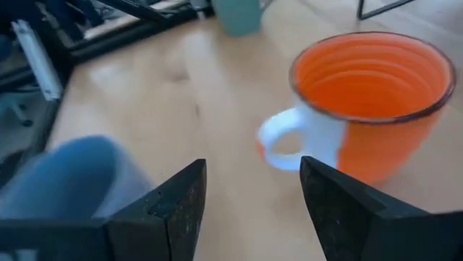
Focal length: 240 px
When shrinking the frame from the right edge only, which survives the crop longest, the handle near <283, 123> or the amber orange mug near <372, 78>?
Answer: the handle
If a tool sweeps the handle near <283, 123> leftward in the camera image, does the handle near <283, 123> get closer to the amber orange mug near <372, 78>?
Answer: no
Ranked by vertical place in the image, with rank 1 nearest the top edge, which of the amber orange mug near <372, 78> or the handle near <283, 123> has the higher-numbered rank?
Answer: the handle
